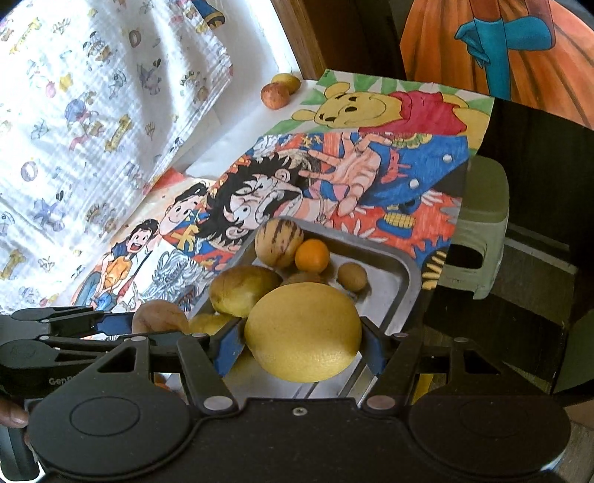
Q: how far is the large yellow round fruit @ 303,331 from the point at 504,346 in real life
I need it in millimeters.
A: ~847 millimeters
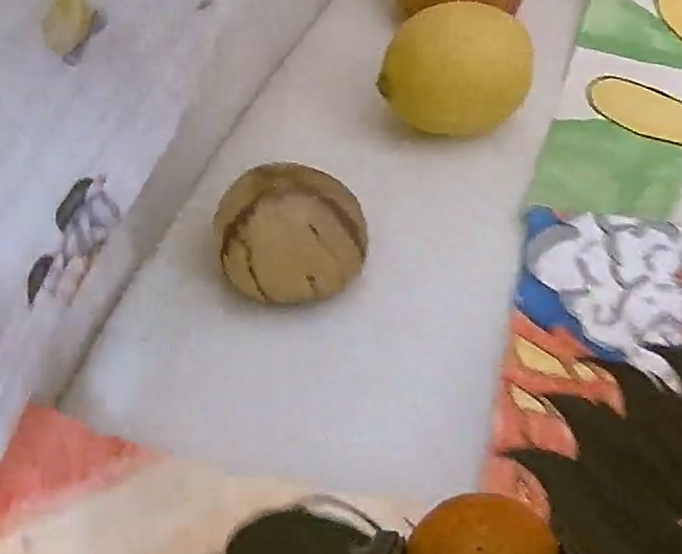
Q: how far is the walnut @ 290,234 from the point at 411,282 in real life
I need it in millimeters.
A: ~49 millimeters
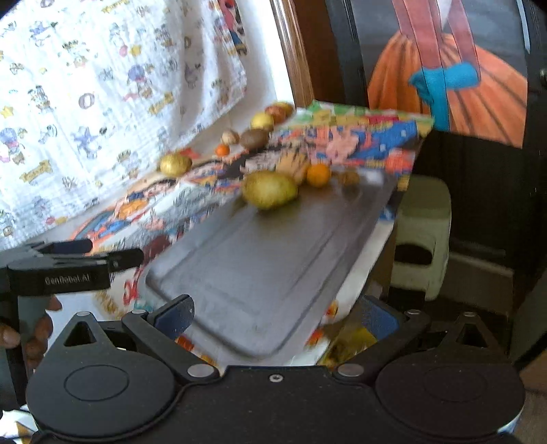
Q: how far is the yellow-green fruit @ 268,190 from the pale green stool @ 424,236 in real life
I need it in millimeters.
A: ~607 millimeters
